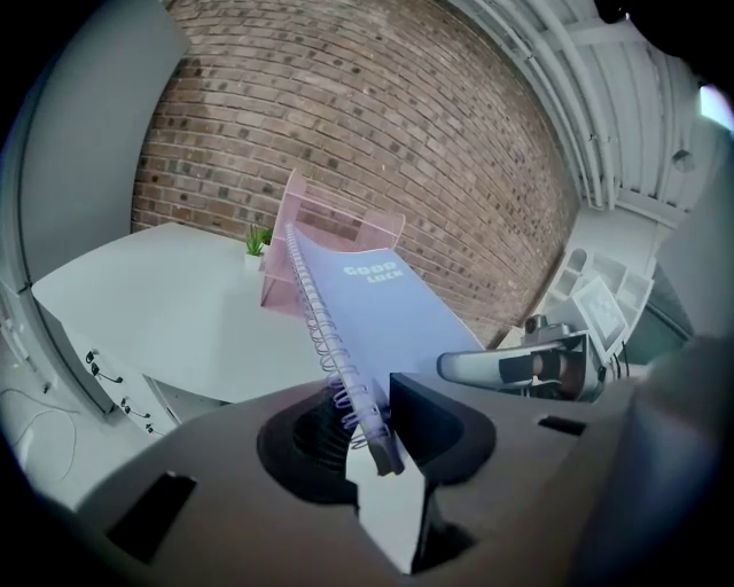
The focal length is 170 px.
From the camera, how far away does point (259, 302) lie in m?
0.353

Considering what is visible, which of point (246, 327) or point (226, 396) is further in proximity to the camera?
point (246, 327)

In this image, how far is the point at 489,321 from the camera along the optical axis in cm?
143.2

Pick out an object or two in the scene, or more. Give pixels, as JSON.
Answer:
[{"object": "spiral", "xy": [334, 355]}]

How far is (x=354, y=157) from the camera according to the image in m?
0.571

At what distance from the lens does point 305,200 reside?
0.268m

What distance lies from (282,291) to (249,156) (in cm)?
53.5

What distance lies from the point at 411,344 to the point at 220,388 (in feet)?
0.864

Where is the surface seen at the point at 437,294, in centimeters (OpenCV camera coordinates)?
(42.8, 2.5, 103.6)

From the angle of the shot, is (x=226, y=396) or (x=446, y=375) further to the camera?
(x=226, y=396)

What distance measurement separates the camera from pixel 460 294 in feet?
3.629

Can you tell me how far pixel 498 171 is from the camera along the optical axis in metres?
0.749

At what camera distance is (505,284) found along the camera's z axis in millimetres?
1252

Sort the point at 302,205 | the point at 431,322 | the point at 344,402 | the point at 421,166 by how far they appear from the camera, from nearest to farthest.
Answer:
the point at 344,402
the point at 431,322
the point at 302,205
the point at 421,166

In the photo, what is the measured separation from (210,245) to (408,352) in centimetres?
67.8

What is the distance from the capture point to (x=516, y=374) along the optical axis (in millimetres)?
101

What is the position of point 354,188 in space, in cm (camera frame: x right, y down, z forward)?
(-5.6, -40.6, 63.1)

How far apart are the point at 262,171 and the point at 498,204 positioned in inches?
49.06
